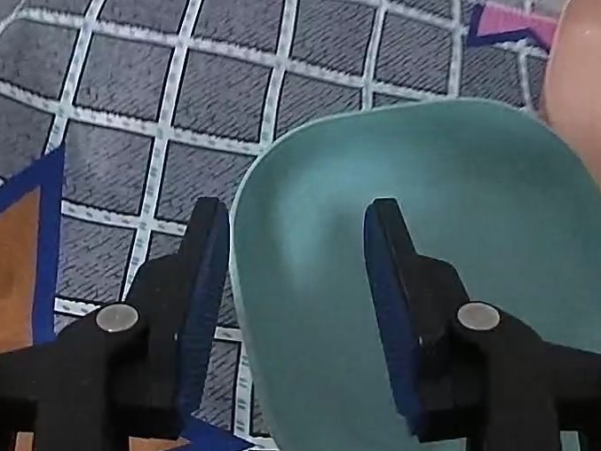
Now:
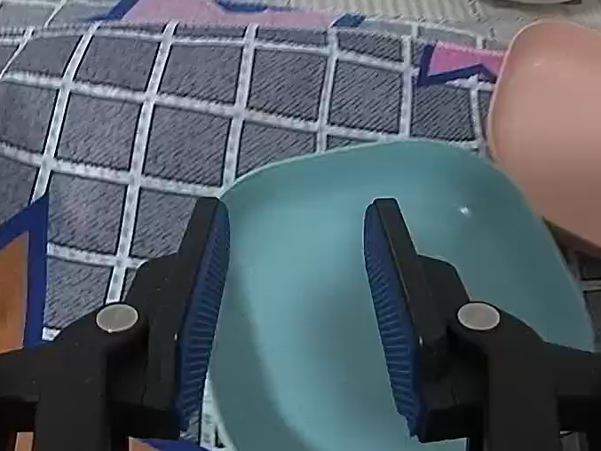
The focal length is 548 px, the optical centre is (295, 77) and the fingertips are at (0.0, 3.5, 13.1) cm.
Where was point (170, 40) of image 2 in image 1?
out of view
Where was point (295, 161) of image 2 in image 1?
[339, 118]
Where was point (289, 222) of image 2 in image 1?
[338, 184]
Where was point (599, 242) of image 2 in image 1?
out of view
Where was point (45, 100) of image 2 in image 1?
[64, 41]
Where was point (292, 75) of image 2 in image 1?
[338, 25]
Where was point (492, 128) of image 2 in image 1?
[548, 93]
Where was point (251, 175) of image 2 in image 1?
[291, 133]
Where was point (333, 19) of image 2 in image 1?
out of view
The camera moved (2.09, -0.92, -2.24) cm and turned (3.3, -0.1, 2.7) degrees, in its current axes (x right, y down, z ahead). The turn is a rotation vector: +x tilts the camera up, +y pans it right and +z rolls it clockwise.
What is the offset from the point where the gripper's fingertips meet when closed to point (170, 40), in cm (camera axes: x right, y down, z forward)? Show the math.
In image 1: out of view, so can't triangulate
Estimated depth ≈ 27.6 cm
Right of the camera = (x - centre x) · depth / focal length = (170 - 295) · 27.6 / 548 = -6.3 cm
Down from the camera = (y - centre y) · depth / focal length = (40 - 77) · 27.6 / 548 = -1.9 cm
From the fingertips = (right, down, depth) - fingertips = (-6.3, -1.9, 27.6) - (0.0, 3.5, 13.1) = (-6.3, -5.4, 14.5) cm
If I closed now, would that point be between the fingertips? no
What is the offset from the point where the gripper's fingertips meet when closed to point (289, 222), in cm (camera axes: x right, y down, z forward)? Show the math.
In image 1: (338, 184)
Lens distortion: small
With the camera's turn undone = (338, 184) rotated by (-3.3, 0.1, -2.7) degrees = (345, 215)
Parallax in x = 345 - 289 = 56 px
Pixels from centre = 345 - 295 = 50 px
Depth = (focal length · move right - pixels from centre · move ahead) / parallax = (548 · 2.09 - 50 · (-2.24)) / 56 = (1145.32 - (-112)) / 56 = 1257.32 / 56 = 22.5 cm
Right of the camera ≈ -0.3 cm
Down from the camera ≈ 6.1 cm
From the fingertips = (right, down, depth) - fingertips = (-0.3, 6.1, 22.5) - (0.0, 3.5, 13.1) = (-0.3, 2.6, 9.4) cm
If I closed now, would that point be between the fingertips? no
